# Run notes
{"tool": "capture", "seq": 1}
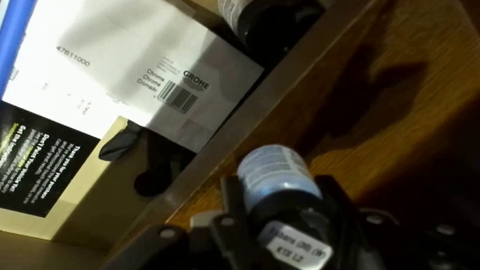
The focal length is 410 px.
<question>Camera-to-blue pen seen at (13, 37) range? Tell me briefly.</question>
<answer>Estimated at 8.5 inches.</answer>
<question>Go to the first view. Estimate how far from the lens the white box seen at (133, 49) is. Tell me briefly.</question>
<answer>I'd estimate 9.9 inches.</answer>
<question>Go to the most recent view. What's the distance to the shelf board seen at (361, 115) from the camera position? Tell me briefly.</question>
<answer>Estimated at 7.6 inches.</answer>
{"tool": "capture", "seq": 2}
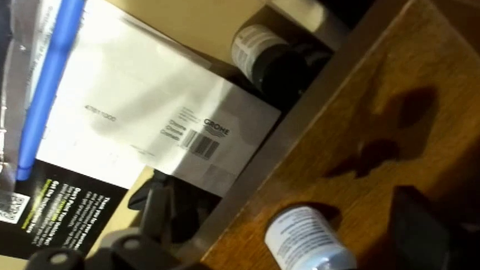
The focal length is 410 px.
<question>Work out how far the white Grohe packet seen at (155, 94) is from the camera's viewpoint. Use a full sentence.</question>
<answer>The camera is 10.4 inches from the white Grohe packet seen at (155, 94).</answer>
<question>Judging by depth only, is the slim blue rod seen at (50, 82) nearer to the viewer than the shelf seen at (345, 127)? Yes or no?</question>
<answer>no</answer>
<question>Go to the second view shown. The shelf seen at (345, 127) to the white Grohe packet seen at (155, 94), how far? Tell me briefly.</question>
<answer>5.2 inches</answer>
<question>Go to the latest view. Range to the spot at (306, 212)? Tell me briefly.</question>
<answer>Around 7.7 inches.</answer>
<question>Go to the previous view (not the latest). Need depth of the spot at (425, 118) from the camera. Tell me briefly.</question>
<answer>It's 8.4 inches away.</answer>
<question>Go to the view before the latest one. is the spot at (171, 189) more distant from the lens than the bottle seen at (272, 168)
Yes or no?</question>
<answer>yes</answer>
